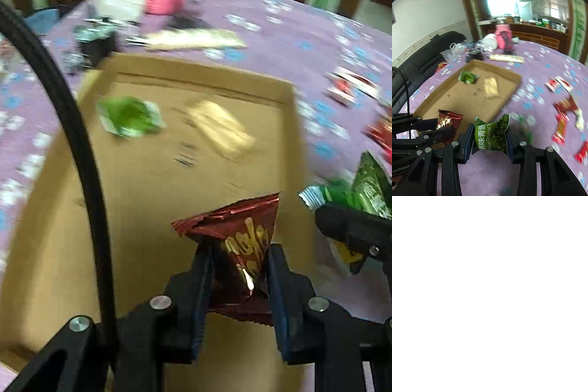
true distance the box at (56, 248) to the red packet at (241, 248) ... 15.8 cm
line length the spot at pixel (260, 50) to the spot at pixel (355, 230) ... 33.3 cm
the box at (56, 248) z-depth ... 19.2 cm
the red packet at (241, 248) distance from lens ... 10.5 cm
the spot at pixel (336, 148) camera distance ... 26.1 cm
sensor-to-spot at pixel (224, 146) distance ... 23.6 cm
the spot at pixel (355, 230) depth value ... 10.5 cm
